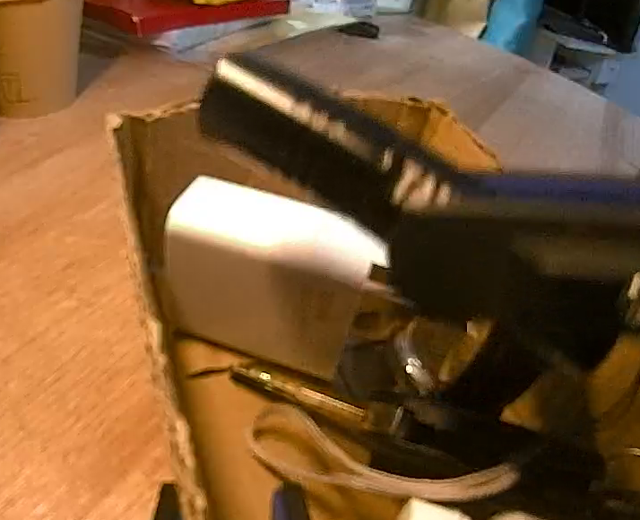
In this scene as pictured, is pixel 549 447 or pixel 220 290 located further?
pixel 220 290

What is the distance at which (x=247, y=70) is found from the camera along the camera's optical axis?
0.330 ft

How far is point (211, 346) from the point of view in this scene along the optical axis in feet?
0.569

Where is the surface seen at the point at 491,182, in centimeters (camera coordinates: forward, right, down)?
(10.0, 3.2, -1.5)

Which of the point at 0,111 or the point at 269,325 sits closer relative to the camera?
the point at 269,325

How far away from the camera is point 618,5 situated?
1.547 metres

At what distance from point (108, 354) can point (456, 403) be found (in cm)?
10.9

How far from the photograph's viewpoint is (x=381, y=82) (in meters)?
0.438

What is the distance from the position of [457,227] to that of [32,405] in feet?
0.435

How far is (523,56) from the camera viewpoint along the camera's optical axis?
1.132m

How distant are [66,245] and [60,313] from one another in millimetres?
41

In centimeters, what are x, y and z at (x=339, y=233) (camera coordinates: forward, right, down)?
(15.0, 0.5, -0.7)

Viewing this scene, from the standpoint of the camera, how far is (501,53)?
0.646 metres

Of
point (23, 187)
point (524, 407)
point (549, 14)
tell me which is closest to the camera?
point (524, 407)

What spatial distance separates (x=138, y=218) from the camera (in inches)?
7.15

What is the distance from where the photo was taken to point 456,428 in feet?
0.413

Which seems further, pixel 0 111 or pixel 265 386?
pixel 0 111

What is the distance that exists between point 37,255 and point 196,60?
25.8cm

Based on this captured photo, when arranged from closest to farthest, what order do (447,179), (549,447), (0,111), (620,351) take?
(447,179) < (549,447) < (620,351) < (0,111)

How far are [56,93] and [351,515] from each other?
297 millimetres

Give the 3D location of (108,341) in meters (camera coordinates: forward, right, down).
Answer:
(0.171, -0.070, 0.026)

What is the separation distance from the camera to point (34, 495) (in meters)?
0.122

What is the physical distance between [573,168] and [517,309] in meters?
0.365
